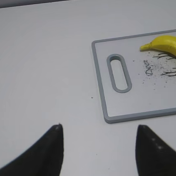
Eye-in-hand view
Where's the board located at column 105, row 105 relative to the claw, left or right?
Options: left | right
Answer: right
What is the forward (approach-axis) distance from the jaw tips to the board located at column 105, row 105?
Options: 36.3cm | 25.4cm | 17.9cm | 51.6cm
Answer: 25.4cm
